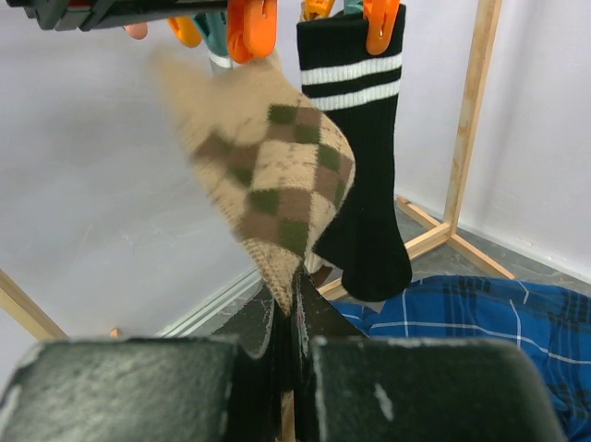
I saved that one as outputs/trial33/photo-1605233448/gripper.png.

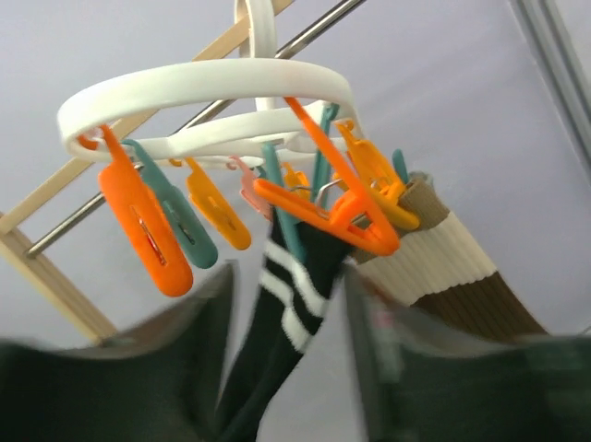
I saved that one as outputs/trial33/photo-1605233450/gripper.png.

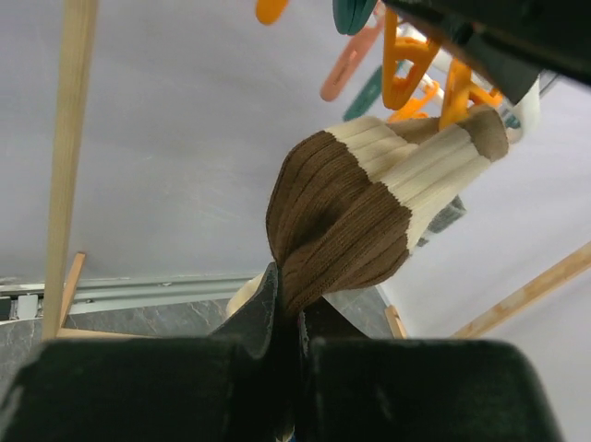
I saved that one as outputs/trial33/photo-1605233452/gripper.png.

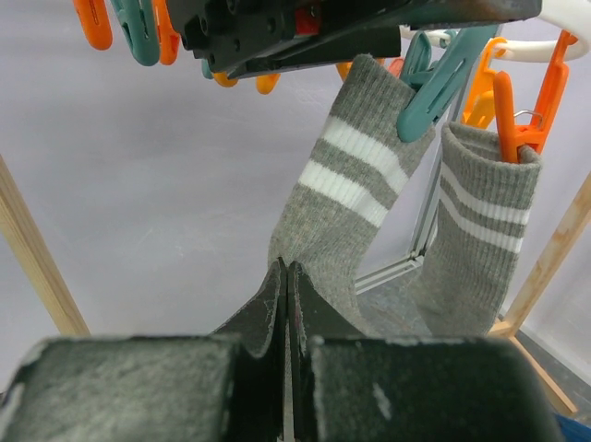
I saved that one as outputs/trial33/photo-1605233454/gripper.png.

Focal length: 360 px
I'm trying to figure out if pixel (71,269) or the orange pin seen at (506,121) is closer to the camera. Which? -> the orange pin seen at (506,121)
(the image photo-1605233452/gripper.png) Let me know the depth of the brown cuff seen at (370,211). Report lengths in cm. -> about 10.1 cm
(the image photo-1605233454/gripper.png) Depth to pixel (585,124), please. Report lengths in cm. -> about 49.2 cm
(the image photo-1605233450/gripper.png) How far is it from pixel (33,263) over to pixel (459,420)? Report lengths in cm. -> about 38.2 cm
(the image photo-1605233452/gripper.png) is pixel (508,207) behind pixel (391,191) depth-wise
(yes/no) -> yes
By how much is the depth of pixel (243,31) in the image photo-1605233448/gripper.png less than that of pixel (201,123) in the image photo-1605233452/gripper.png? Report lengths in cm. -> 28.7 cm
